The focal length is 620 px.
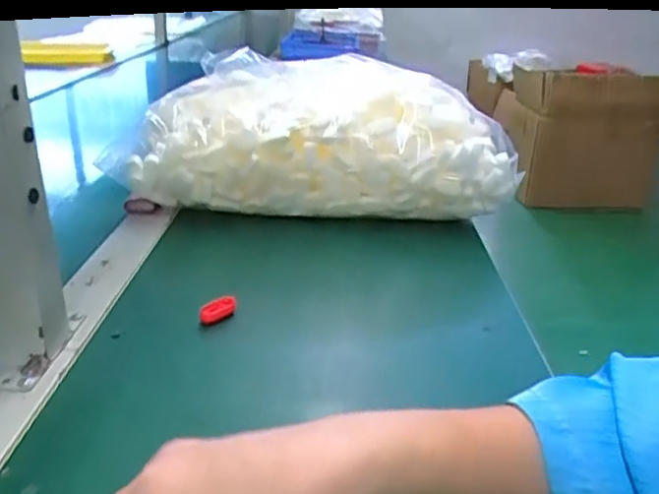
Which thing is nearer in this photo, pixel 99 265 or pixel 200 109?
pixel 99 265

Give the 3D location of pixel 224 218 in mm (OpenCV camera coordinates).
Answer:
(-116, -31, 687)

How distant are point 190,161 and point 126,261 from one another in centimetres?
13.3

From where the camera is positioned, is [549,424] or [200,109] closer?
[549,424]

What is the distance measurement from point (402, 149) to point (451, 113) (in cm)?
7.1

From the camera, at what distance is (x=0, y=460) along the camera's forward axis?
350mm

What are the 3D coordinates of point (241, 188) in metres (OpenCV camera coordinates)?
(-0.095, -0.063, 0.670)

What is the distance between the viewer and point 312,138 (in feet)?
2.129

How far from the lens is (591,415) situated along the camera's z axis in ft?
0.949

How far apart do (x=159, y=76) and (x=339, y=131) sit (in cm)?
186.0

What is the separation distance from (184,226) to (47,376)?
28.2 cm

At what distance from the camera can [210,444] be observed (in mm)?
253

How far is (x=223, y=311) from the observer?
504 millimetres

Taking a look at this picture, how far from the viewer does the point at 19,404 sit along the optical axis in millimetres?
392

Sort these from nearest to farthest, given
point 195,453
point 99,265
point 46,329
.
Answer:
1. point 195,453
2. point 46,329
3. point 99,265

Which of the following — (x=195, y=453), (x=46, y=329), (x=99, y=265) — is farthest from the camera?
(x=99, y=265)

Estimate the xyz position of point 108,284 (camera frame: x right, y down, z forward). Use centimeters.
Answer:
(-19.2, 3.3, 53.8)

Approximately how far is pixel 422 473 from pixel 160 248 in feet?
1.442

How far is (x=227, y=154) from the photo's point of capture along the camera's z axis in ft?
2.099

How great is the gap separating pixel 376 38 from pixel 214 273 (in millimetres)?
1688

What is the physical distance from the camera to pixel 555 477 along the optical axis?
27.3cm

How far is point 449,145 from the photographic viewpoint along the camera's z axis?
64.0cm

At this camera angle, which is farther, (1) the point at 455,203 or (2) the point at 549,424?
(1) the point at 455,203
